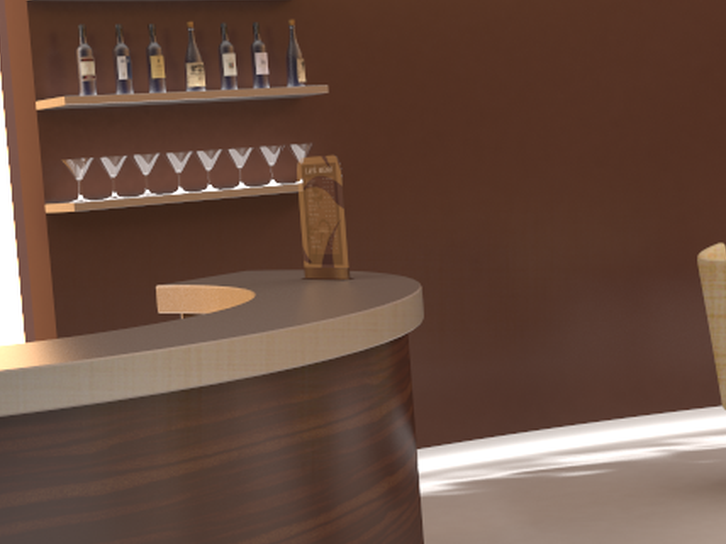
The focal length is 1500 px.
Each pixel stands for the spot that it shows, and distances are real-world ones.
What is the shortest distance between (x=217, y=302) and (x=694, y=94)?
340 centimetres

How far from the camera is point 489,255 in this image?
7275 mm

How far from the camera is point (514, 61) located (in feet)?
23.9

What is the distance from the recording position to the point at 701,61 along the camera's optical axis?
7.56 metres

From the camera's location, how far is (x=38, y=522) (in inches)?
131

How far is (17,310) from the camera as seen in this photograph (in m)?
6.94

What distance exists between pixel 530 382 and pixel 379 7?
6.43 feet

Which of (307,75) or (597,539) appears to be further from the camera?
(307,75)

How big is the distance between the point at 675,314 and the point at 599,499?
1.59m

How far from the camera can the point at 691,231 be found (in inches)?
299

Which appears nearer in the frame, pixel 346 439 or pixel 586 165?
pixel 346 439

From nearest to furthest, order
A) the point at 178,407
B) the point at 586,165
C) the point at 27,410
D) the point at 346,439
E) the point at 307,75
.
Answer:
the point at 27,410, the point at 178,407, the point at 346,439, the point at 307,75, the point at 586,165

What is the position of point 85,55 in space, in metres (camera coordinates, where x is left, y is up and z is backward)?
(1.12, 0.88, -6.07)

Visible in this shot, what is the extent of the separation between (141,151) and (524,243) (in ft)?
6.56

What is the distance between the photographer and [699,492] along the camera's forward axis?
630cm

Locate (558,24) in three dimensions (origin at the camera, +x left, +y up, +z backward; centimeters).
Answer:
(-96, 121, -735)

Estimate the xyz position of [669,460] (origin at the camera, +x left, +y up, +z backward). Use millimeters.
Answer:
(-1415, -869, -6969)

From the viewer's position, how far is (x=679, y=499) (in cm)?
621

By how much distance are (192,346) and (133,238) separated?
3.02m

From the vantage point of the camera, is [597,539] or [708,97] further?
[708,97]

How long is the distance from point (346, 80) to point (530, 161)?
1.03m

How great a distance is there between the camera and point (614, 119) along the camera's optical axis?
7.46m

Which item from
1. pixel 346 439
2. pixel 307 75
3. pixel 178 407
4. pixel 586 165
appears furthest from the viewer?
pixel 586 165
